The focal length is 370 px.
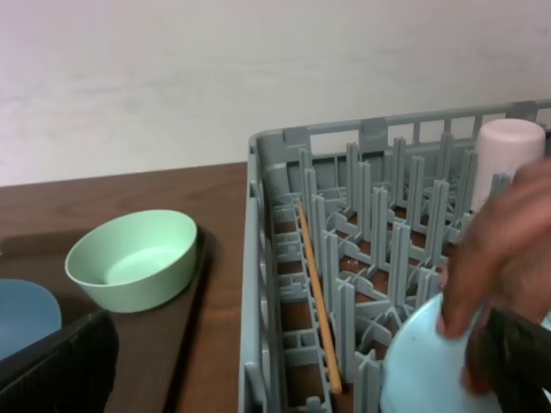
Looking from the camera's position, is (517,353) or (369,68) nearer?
(517,353)

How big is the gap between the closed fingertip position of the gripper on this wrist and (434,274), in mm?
165

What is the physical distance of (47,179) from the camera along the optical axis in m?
0.640

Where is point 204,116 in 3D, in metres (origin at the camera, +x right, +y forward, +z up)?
(-0.109, 0.587, 0.141)

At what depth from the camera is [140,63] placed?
0.555 metres

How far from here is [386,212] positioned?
32.5cm

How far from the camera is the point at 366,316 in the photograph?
303mm

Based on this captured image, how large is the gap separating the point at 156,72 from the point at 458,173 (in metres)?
0.447

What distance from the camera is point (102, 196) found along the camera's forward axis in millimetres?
601

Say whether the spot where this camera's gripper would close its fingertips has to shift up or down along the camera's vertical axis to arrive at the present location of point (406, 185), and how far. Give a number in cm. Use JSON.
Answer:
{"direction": "up", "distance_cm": 6.1}

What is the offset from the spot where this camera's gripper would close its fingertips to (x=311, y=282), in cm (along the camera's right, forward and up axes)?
(2.9, 24.1, -3.4)

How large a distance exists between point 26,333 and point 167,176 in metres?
0.347

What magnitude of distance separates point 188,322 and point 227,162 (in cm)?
33.9

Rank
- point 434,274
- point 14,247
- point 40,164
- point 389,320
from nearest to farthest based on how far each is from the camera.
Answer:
point 434,274 < point 389,320 < point 14,247 < point 40,164

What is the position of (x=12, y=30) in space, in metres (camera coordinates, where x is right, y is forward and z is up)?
(-0.373, 0.540, 0.250)

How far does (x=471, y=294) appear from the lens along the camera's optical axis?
148 millimetres

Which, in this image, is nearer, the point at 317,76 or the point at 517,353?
the point at 517,353

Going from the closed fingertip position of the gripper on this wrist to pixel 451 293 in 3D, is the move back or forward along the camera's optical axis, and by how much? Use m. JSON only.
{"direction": "forward", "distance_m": 0.060}

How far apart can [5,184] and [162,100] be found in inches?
12.53

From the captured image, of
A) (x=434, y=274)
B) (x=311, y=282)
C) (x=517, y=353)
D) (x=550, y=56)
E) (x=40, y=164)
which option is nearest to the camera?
(x=517, y=353)

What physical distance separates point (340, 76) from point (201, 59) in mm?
207

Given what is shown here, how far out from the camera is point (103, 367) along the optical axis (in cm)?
9.2

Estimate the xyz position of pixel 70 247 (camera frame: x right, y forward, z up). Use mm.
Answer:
(-249, 463, -50)

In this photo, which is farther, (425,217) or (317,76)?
(317,76)

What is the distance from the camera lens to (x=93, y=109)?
1.920 ft

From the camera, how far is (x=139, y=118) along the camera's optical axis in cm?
59.0

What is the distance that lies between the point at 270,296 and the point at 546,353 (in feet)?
0.712
